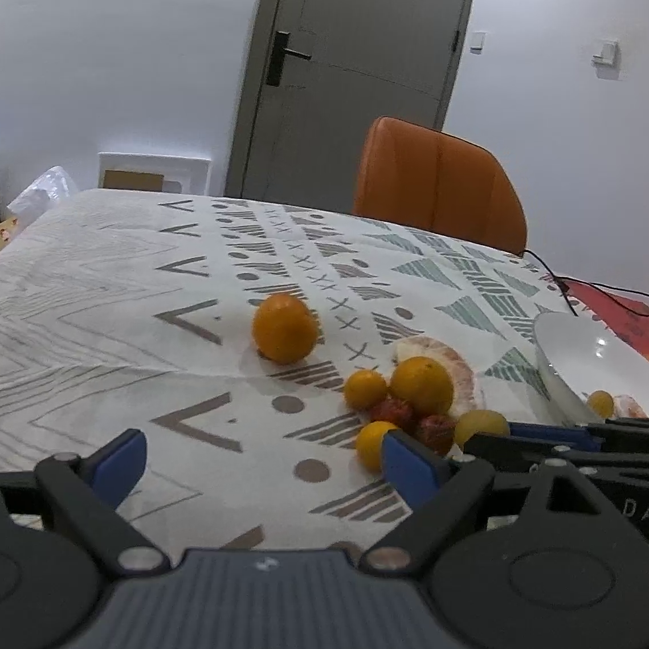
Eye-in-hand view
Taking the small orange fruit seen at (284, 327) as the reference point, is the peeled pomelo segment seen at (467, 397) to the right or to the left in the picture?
right

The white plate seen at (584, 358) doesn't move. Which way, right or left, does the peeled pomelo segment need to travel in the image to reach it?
right

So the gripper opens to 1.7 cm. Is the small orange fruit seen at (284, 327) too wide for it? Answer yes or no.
yes

